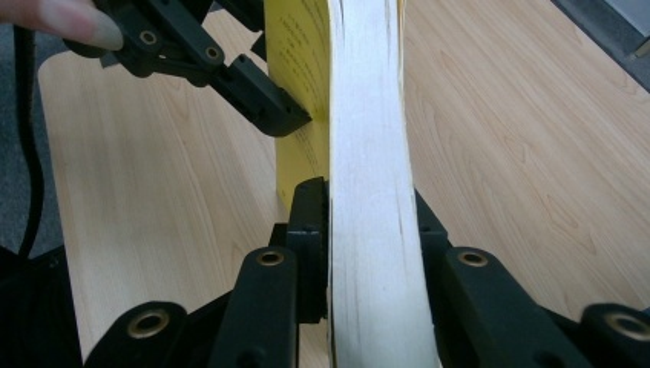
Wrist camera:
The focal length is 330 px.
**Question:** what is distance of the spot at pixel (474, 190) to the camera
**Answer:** Estimated at 12.2 inches.

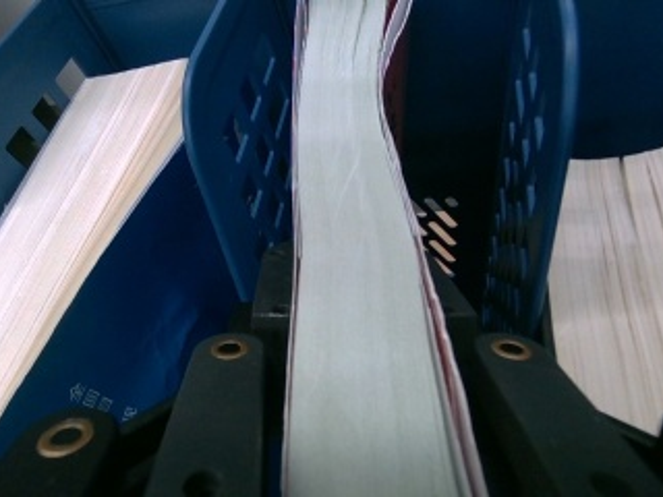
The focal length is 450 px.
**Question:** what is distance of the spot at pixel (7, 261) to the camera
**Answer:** Estimated at 5.0 inches.

